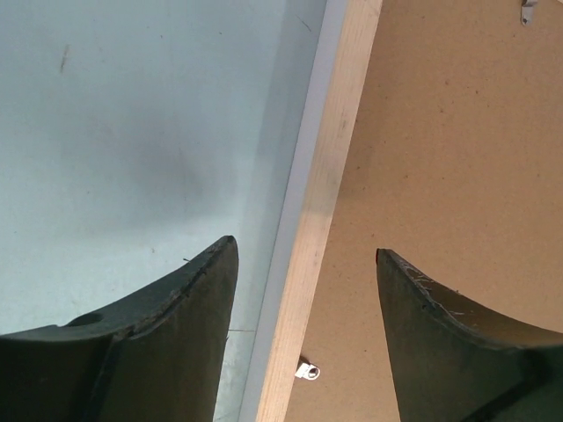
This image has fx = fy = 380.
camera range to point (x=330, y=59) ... 6 in
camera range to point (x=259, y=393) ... 7 in
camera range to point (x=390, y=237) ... 7 in
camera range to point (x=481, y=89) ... 7 in
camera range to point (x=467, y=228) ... 8 in
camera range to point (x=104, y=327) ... 3 in
